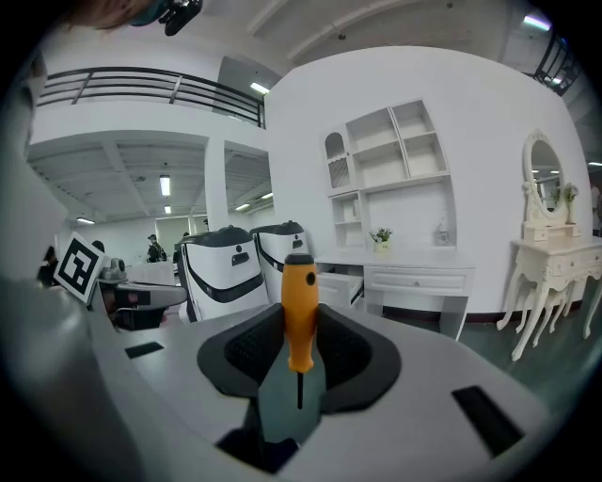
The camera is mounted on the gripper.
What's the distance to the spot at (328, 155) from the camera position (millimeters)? It's 1206 millimeters away.
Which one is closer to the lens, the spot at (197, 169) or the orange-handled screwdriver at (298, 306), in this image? The closer one is the orange-handled screwdriver at (298, 306).
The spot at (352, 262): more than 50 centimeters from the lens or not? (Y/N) Y
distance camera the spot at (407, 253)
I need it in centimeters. Around 82.6 centimeters.
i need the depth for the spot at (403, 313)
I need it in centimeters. 111.1 centimeters, roughly.
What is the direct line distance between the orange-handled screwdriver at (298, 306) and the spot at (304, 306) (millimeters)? It's about 4 millimeters.
